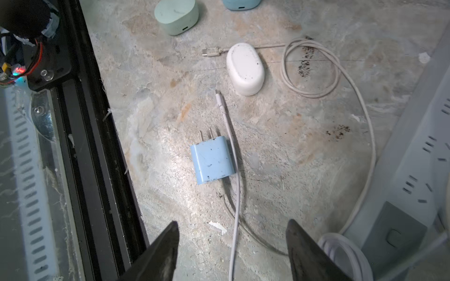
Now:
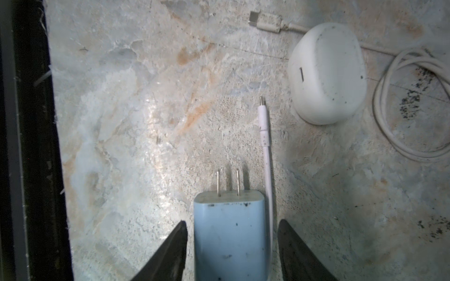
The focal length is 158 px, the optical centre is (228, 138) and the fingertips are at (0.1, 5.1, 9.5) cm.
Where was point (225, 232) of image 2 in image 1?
[206, 154]
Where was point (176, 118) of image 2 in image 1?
[176, 114]
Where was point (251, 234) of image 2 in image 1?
[219, 152]
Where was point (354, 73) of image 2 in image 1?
[253, 62]
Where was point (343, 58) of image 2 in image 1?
[246, 58]
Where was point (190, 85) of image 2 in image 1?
[179, 96]
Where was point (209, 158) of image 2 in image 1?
[197, 130]
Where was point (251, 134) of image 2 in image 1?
[217, 111]
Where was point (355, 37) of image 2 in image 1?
[250, 46]
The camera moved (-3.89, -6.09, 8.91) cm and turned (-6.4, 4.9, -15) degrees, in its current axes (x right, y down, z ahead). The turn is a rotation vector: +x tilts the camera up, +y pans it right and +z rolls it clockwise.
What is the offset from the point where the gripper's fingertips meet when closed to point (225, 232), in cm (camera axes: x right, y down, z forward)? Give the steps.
Same point in image 1: (206, 154)
Lens distortion: small
Corrected for the turn = (206, 154) rotated by (6.4, -4.9, 15) degrees = (191, 129)
Shift in y = 129 - 232 = -103 px
Pixels from centre = 129 - 138 = -9 px
Depth = (focal length * move down - pixels from centre * move ahead) / shift = (158 * (-6.09) - (-9) * 8.91) / (-103) = (-962.22 - (-80.19)) / (-103) = -882.03 / (-103) = 8.6 cm
Right of the camera ~ -0.2 cm
Down from the camera ~ 4.7 cm
Offset = (right, down, depth) - fingertips = (-0.2, 4.7, 8.6) - (0.1, 5.1, 9.5) = (-0.3, -0.4, -0.9) cm
Would the fingertips close on that exact spot? yes
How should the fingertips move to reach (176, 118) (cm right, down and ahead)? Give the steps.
Same point in image 1: (176, 114)
Lens distortion: small
Corrected for the turn = (176, 114) rotated by (6.4, -4.9, 15) degrees = (170, 79)
Shift in y = 79 - 118 = -39 px
Pixels from centre = 79 - 138 = -59 px
Depth = (focal length * move down - pixels from centre * move ahead) / shift = (158 * (-6.09) - (-59) * 8.91) / (-39) = (-962.22 - (-525.69)) / (-39) = -436.53 / (-39) = 11.2 cm
Right of the camera = (x - centre x) * depth / focal length = (176 - 228) * 11.2 / 158 = -3.7 cm
Down from the camera = (y - centre y) * depth / focal length = (118 - 138) * 11.2 / 158 = -1.4 cm
Offset = (right, down, depth) - fingertips = (-3.7, -1.4, 11.2) - (0.1, 5.1, 9.5) = (-3.8, -6.5, 1.7) cm
Would the fingertips close on that exact spot? no
